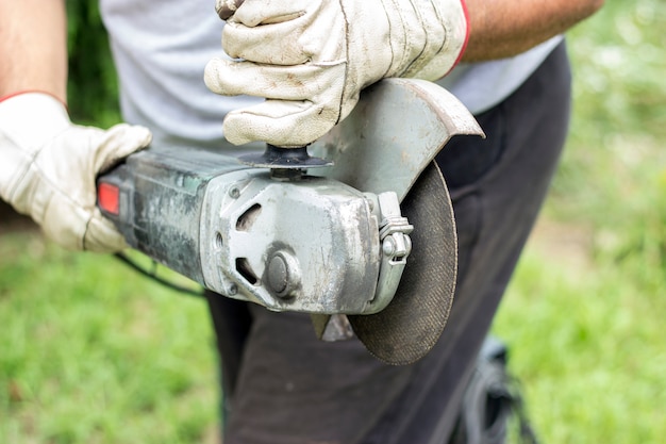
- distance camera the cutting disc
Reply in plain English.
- Judging by eye, the cutting disc is 108.6 centimeters from the camera.
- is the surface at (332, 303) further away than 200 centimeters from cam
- nope
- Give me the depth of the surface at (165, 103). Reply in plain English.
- The surface at (165, 103) sits 143.0 centimeters from the camera.
